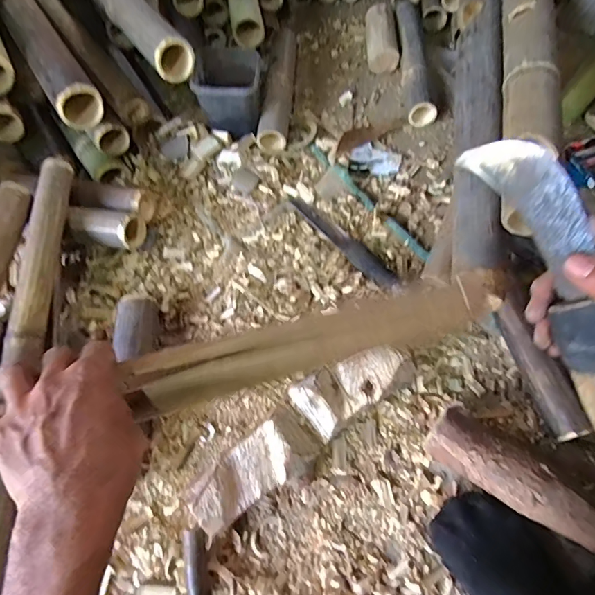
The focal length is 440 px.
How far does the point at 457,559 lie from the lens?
0.479m

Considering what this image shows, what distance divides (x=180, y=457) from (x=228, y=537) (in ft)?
0.390

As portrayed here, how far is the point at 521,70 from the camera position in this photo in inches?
20.18

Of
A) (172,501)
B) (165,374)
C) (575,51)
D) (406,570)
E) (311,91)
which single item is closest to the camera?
(165,374)

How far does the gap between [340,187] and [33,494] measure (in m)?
0.621

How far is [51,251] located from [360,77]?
0.652 meters

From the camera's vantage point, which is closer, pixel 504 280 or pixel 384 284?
pixel 504 280

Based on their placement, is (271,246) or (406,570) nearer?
(406,570)

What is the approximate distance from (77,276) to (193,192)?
0.782 feet

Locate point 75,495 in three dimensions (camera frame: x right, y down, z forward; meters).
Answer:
(-0.130, 0.117, 0.263)

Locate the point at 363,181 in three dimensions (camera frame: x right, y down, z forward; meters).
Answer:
(0.117, -0.204, 0.770)

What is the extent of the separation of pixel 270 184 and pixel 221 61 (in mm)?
233

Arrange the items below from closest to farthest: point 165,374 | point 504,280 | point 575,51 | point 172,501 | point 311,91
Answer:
point 165,374 < point 504,280 < point 172,501 < point 575,51 < point 311,91

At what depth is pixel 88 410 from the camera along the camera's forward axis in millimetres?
298

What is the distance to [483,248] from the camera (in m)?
0.480

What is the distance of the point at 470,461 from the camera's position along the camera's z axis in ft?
1.661

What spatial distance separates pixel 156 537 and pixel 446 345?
1.483 ft

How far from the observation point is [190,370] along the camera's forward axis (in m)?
0.355

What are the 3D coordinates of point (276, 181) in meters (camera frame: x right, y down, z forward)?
(-0.036, -0.200, 0.765)

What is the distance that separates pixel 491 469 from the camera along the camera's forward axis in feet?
1.628

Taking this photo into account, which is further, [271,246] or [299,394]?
[271,246]

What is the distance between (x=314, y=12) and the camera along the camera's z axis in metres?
0.988

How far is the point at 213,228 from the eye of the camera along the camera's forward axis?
0.750 metres
